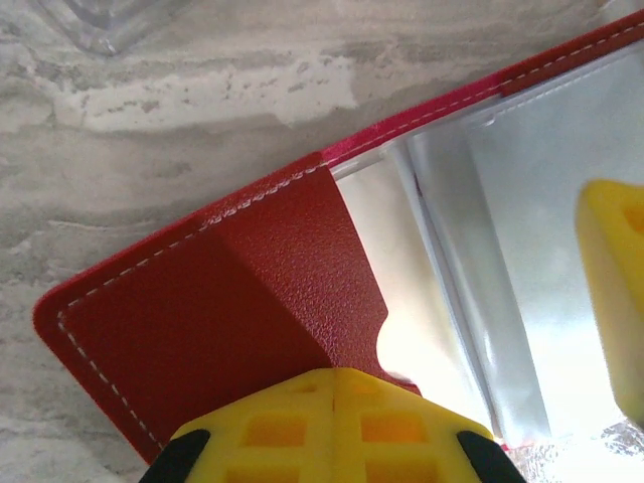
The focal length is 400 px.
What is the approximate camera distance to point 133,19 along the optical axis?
2.71 inches

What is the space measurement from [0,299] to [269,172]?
0.182ft

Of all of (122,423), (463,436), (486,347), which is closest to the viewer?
(463,436)

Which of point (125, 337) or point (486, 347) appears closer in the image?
point (125, 337)

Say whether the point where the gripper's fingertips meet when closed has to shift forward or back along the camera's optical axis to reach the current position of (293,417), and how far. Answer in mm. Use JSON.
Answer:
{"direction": "back", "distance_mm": 24}

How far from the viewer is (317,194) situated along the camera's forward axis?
0.270 ft

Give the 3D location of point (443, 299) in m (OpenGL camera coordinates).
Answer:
(0.029, -0.014, -0.097)

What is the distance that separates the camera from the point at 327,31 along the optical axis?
0.259ft

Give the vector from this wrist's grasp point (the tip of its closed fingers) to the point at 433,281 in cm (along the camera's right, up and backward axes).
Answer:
(2.4, 2.6, -0.3)

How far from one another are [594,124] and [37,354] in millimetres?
135

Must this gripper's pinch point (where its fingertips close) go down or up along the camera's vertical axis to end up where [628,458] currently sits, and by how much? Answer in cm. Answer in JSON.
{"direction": "down", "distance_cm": 3.8}

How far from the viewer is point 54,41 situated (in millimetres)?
66

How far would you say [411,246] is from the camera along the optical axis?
0.302 feet

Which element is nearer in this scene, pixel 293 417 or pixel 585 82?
pixel 293 417

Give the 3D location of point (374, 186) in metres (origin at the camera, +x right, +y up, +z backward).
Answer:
(0.010, 0.012, -0.087)

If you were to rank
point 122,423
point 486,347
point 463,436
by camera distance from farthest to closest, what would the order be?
1. point 486,347
2. point 122,423
3. point 463,436

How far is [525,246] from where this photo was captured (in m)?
0.099

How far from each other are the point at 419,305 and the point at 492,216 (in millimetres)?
28

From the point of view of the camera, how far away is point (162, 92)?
0.073 m

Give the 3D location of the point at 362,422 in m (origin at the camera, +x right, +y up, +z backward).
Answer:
(0.006, -0.031, -0.067)

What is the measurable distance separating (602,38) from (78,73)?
0.113m

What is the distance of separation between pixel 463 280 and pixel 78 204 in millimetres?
85

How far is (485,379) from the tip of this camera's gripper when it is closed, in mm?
44

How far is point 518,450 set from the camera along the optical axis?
11.8cm

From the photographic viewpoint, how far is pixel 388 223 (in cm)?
8.9

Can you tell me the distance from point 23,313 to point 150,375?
26 mm

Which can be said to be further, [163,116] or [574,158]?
[574,158]
